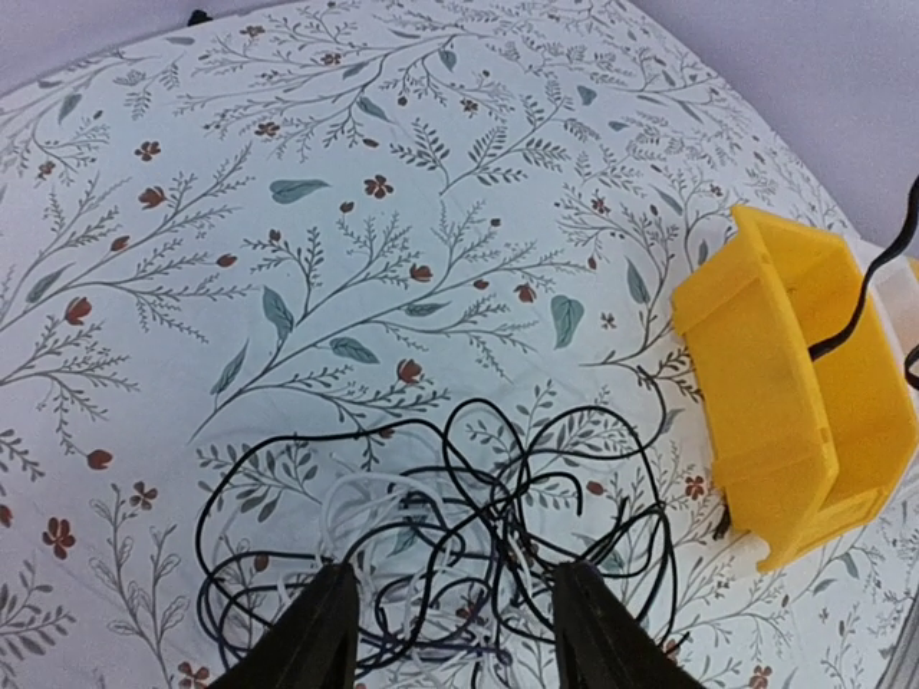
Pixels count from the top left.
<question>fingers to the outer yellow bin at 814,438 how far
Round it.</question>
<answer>0.17 metres</answer>
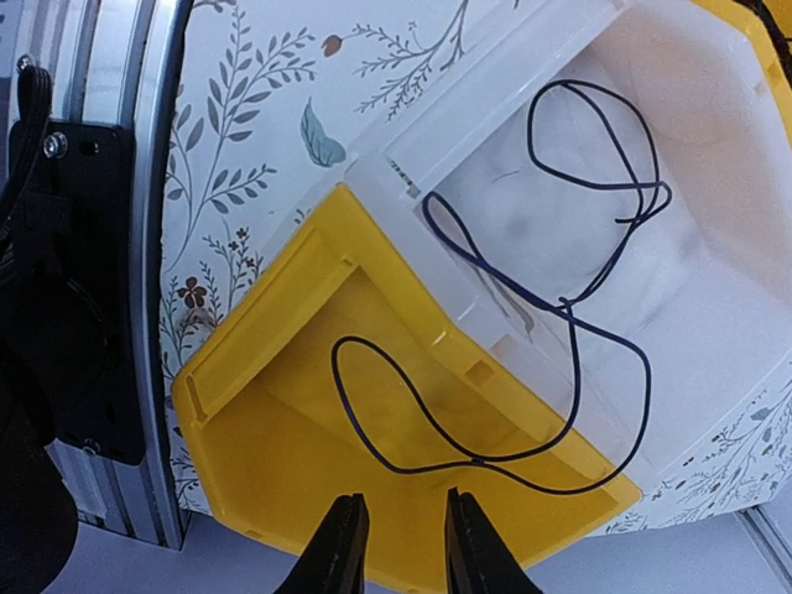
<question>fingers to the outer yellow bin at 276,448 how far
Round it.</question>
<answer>0.11 metres</answer>
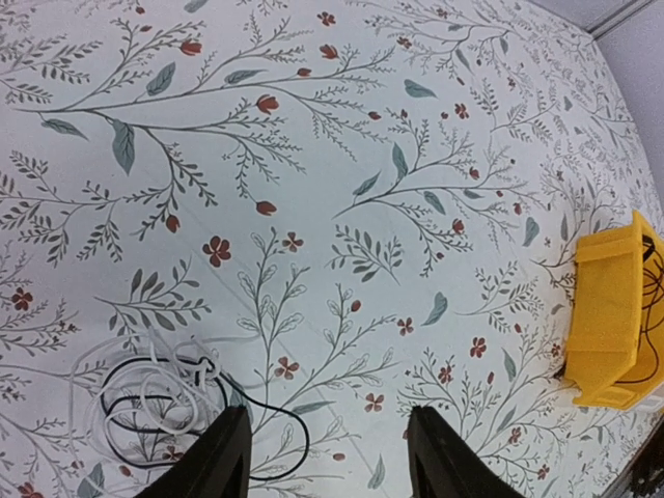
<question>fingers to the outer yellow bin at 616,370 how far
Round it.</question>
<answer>0.27 metres</answer>
